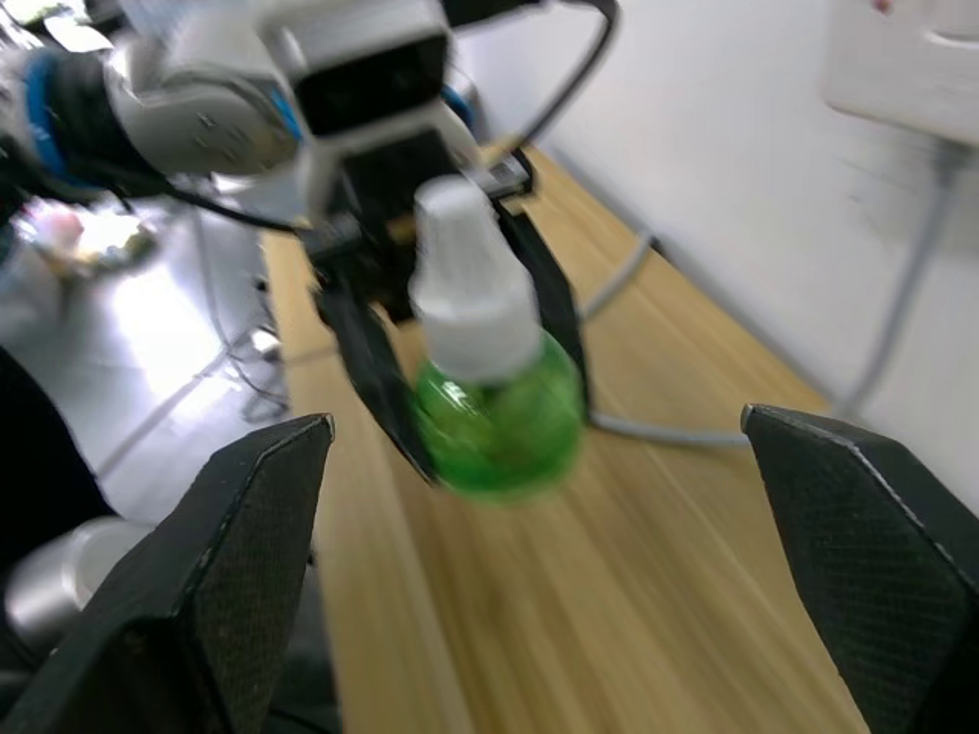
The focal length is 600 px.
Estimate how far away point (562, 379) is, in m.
0.15
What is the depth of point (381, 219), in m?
0.17
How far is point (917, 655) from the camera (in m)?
0.06
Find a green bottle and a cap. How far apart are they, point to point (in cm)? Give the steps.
Green bottle: pixel (497, 393), depth ≈ 14.7 cm
Cap: pixel (474, 298), depth ≈ 13.0 cm
Gap across the image ≈ 2.2 cm
Depth gap = 14.7 - 13.0 = 1.7 cm
Straight-line distance = √(gap across the image² + depth gap²) = √(2.2² + 1.7²) = 2.8 cm
